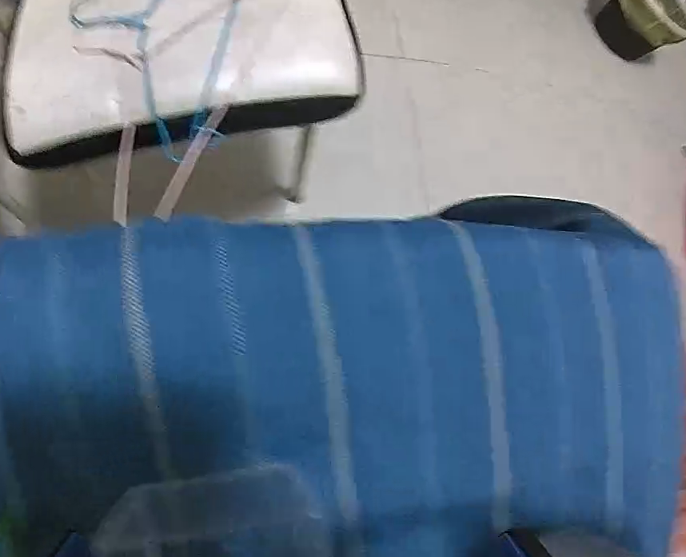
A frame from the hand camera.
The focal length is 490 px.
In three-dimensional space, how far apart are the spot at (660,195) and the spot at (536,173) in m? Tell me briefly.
0.450 meters
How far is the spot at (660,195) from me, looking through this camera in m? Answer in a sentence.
It's about 1.160 meters away.
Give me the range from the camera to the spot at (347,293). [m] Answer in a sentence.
I'd estimate 0.189 meters.
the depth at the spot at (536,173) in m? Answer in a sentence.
That's 1.058 meters.
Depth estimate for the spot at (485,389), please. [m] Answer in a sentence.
It's roughly 0.196 meters from the lens.
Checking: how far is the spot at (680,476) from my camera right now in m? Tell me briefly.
Somewhere near 0.217 meters.
